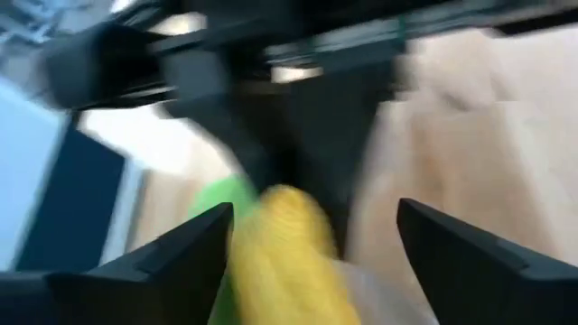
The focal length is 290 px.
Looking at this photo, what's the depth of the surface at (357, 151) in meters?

roughly 0.099 m

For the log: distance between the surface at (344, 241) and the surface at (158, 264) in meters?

roughly 0.070 m

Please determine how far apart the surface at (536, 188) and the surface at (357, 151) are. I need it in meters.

roughly 0.122 m

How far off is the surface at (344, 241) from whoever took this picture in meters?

roughly 0.111 m

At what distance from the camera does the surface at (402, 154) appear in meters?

roughly 0.198 m

